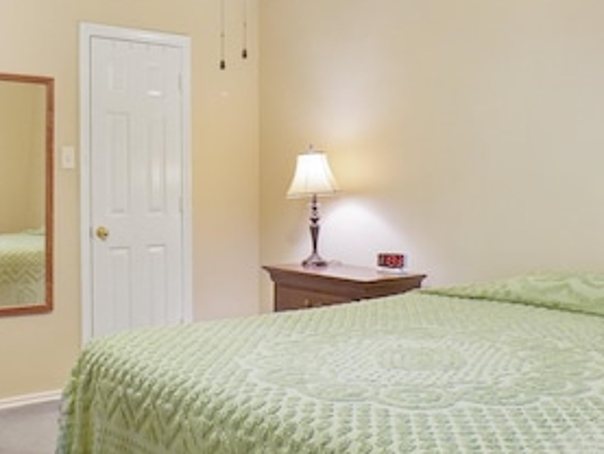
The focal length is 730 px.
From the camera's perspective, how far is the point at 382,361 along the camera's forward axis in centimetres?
194

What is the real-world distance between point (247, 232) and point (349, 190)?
0.88m

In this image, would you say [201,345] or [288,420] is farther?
[201,345]

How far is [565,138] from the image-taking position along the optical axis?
322cm

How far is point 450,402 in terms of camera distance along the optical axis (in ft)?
5.27

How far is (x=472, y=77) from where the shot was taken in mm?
3514

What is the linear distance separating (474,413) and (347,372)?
1.21 feet

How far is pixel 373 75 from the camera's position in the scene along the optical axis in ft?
13.0

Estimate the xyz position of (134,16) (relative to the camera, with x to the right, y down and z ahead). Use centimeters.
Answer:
(-96, -121, 403)

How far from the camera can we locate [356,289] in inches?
137

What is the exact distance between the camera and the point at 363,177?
13.2ft

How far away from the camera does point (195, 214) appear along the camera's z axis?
4.42 meters

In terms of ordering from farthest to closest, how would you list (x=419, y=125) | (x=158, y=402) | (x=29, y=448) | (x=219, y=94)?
1. (x=219, y=94)
2. (x=419, y=125)
3. (x=29, y=448)
4. (x=158, y=402)

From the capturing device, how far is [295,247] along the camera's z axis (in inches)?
177

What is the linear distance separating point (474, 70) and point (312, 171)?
0.95 m

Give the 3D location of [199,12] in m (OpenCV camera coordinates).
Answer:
(-0.63, -1.31, 4.35)

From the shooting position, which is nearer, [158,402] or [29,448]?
[158,402]

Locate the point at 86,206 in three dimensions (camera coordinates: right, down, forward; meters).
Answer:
(-1.18, -0.11, 3.90)

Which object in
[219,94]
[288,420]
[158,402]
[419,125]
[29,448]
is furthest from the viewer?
[219,94]

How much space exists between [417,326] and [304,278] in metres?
1.38

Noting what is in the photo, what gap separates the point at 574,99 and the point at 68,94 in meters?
2.46

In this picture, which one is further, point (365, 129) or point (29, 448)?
point (365, 129)

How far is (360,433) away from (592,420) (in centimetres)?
45
